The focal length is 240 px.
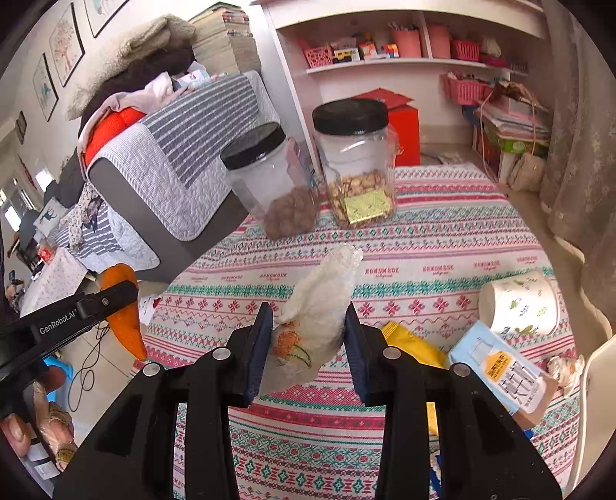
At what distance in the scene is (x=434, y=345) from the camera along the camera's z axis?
203 millimetres

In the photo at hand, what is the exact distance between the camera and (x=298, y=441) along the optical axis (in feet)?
0.568

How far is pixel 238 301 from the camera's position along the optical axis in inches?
12.05

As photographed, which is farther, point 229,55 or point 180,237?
point 229,55

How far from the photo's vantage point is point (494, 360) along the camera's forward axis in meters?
0.138

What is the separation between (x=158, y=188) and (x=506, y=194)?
1083 millimetres

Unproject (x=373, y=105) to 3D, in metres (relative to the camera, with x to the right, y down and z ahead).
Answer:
(0.078, -0.174, 0.238)

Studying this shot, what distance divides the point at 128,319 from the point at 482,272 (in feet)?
1.198

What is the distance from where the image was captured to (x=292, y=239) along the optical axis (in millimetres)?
363

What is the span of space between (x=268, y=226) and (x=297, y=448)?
29.8 centimetres

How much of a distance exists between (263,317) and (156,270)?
73.6 centimetres

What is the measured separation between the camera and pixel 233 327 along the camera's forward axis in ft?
0.920

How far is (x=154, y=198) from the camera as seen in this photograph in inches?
16.29

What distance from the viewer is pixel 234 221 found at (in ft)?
2.300

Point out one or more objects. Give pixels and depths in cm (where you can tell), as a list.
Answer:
- blue carton [501,369]
- paper roll [520,304]
- yellow wrapper [412,342]: 20.3 cm
- crumpled white tissue [322,308]: 10.5 cm

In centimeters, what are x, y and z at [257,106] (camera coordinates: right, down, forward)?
(-19.3, -54.5, 76.2)

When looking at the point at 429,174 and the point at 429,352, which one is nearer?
the point at 429,352

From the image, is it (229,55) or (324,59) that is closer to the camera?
(229,55)
